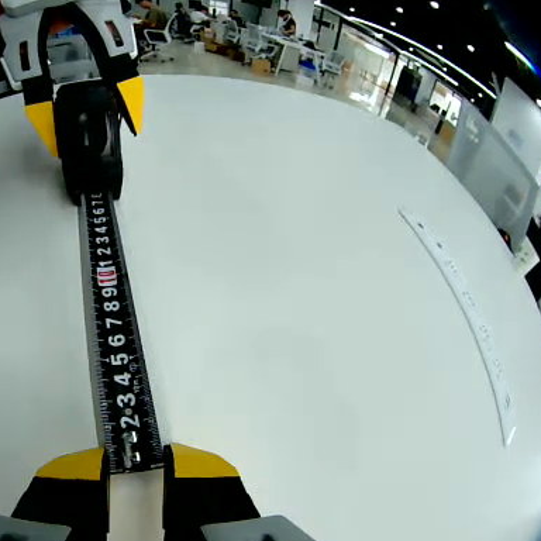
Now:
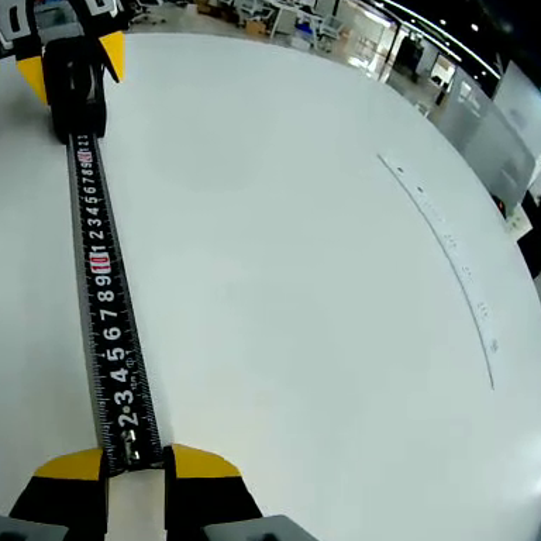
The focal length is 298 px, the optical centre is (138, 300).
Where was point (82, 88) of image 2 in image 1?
[97, 144]
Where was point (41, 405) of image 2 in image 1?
hidden
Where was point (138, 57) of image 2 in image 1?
[153, 101]
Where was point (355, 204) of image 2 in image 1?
[376, 263]
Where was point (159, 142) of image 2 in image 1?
[178, 201]
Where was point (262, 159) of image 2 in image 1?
[284, 219]
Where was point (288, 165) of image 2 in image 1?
[309, 224]
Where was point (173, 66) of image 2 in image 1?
[188, 111]
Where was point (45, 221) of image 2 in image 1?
[57, 290]
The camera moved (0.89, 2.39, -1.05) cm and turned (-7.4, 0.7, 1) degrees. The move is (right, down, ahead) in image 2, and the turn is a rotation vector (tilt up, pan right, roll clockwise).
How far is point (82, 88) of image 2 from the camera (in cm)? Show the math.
Same point in image 1: (97, 144)
Lens distortion: too large to triangulate
Depth by eye ≈ 18.8 cm
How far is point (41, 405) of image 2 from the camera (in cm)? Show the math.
Same point in image 1: hidden, so can't triangulate
Depth by eye ≈ 13.6 cm
